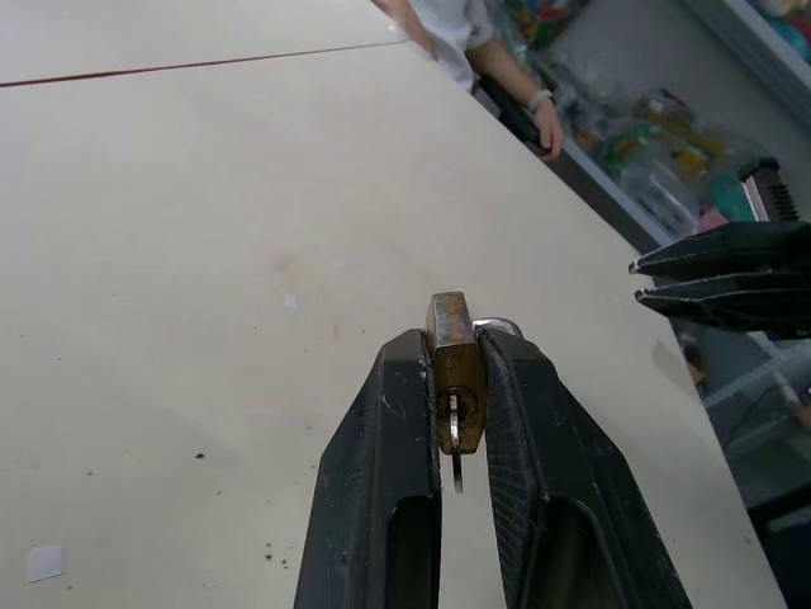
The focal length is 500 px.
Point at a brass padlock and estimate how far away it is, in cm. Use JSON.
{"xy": [458, 379], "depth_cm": 9.2}
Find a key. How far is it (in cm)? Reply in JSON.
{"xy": [455, 458], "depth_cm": 9.3}
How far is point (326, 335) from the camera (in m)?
0.17
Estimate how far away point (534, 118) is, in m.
1.01
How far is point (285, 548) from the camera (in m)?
0.12
